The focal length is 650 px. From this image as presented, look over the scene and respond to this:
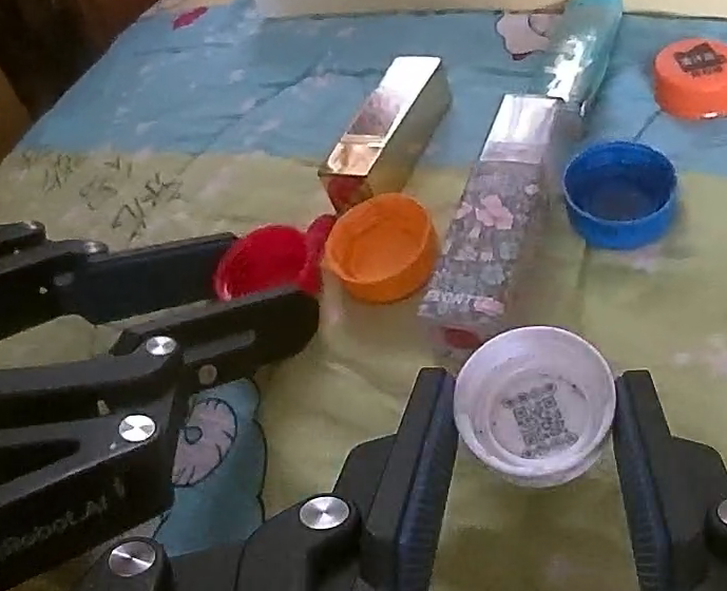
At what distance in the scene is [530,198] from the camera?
0.156 meters

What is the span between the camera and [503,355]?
12.1 cm

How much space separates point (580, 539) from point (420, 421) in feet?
0.162

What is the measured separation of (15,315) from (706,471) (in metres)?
0.171

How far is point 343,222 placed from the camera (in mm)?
185

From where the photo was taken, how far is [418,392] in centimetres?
10.9

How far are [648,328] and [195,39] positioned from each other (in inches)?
11.00

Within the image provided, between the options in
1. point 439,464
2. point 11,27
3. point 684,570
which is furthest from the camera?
point 11,27

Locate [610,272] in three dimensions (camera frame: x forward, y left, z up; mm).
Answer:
(156, -62, 5)

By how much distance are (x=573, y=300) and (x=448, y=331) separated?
0.034 meters

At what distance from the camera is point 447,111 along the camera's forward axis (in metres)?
0.219

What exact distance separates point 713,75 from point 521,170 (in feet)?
0.243

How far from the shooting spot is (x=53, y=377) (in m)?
0.122

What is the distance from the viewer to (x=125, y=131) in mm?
284

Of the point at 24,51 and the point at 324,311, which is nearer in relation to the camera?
the point at 324,311

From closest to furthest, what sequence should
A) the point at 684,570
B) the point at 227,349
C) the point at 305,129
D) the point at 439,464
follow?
the point at 684,570 < the point at 439,464 < the point at 227,349 < the point at 305,129

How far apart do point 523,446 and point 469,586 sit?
0.035m

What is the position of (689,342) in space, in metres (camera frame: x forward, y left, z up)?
(0.137, -0.074, -0.012)

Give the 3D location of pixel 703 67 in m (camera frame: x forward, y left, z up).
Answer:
(0.174, -0.104, 0.071)

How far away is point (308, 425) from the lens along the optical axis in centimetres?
16.0

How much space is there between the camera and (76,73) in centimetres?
36.8

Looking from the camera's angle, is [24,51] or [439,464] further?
[24,51]

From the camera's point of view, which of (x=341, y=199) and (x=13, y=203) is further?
(x=13, y=203)
